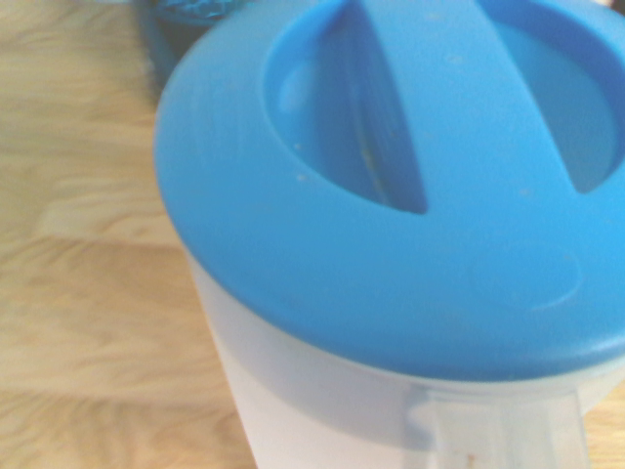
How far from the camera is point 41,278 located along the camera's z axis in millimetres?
369

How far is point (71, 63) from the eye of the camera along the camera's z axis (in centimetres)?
47.0

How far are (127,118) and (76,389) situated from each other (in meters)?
0.203

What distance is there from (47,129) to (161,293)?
16.3 centimetres

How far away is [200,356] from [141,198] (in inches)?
4.82

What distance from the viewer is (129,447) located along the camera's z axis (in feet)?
1.047

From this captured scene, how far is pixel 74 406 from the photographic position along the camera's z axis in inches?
12.95

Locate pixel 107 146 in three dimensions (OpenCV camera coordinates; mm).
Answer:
(-148, -60, 428)

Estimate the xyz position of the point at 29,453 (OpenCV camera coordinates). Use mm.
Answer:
(-149, 118, 314)

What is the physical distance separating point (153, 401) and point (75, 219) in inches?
5.40

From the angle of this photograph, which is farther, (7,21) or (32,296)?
(7,21)

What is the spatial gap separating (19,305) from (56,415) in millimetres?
75

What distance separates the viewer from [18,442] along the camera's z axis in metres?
0.317

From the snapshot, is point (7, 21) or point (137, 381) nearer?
point (137, 381)

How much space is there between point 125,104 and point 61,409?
230 millimetres

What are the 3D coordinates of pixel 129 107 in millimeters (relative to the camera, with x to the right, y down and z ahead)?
(-139, -91, 449)

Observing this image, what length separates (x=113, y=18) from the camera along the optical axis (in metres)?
0.501

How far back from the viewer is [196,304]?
36.6 centimetres

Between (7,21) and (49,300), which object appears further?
(7,21)

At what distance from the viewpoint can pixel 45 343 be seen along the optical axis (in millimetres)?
347

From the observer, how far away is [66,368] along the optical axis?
340mm
